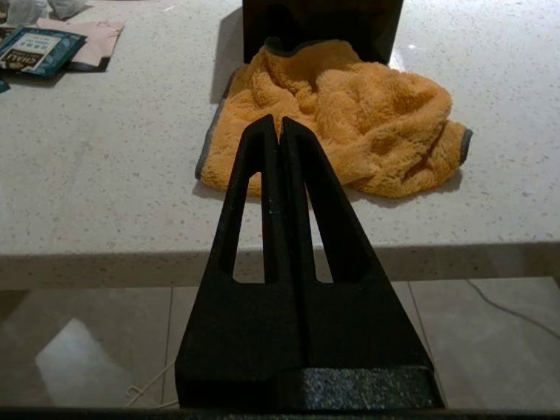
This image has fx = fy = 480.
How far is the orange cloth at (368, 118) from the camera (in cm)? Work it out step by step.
Real span ≈ 17.6 cm
Edges: (220, 112), (459, 123)
Apparent span = √((459 - 220)² + (123 - 112)²) = 239 px
Distance = focal length × real span / apparent span = 480 × 17.6 / 239 = 35.3 cm
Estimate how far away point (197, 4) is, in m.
0.545
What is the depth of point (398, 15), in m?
0.409
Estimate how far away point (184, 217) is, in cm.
31.9
